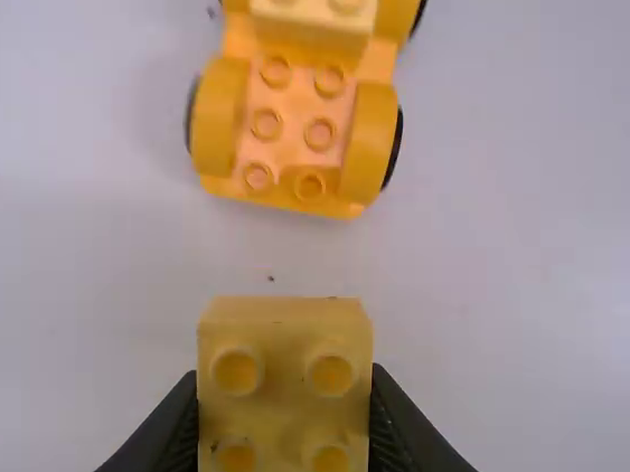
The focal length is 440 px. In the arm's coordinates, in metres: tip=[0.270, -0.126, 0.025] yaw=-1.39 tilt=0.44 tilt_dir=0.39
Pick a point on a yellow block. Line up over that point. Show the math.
Yellow block: at (285, 392)
Where the gripper would land: (283, 392)
Gap right in the image ≈ 0.002 m
Gap up in the image ≈ 0.007 m
Image right, in the arm's axes = (cos(yaw), sin(yaw)) = (cos(-1.39), sin(-1.39)) = (0.180, -0.984)
Image up, in the arm's axes = (-sin(yaw), cos(yaw)) = (0.984, 0.180)
Move = gap right * image right + gap up * image up = 0.002 * (0.180, -0.984) + 0.007 * (0.984, 0.180) = (0.007, -0.001) m
New position = tip + move = (0.270, -0.126) + (0.007, -0.001) = (0.277, -0.127) m
Distance to move = sqrt(0.007^2 + (-0.001)^2) = 0.007 m
Lined up to begin with (within 0.02 m)? 0.007 < 0.02, so yes
